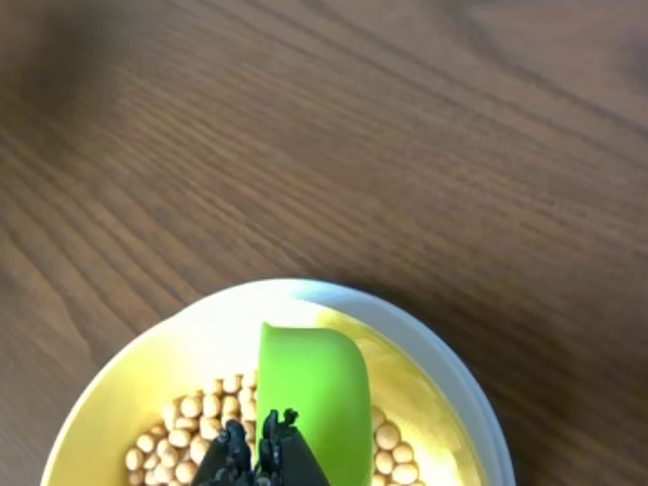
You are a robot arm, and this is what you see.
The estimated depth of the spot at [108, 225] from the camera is 29cm.
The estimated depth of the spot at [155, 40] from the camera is 35cm.
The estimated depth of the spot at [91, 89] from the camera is 34cm.
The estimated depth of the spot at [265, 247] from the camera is 27cm.
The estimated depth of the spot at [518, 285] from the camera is 24cm.
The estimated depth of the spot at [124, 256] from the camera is 28cm.
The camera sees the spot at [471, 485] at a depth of 14cm.
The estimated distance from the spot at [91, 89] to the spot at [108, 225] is 10cm.
